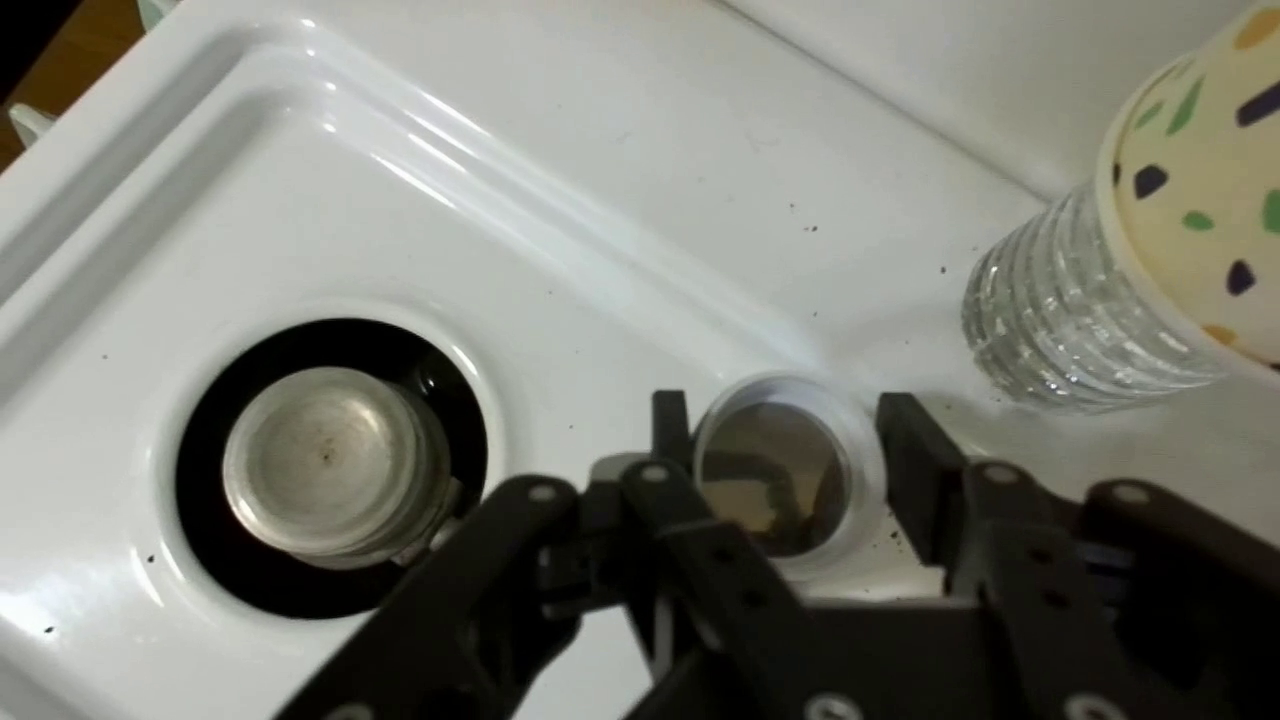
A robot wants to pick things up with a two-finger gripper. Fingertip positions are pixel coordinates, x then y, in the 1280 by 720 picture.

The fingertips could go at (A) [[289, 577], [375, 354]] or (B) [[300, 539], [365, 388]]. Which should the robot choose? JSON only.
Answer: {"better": "A", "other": "too_narrow"}

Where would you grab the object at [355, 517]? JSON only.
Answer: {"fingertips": [[286, 585], [389, 352]]}

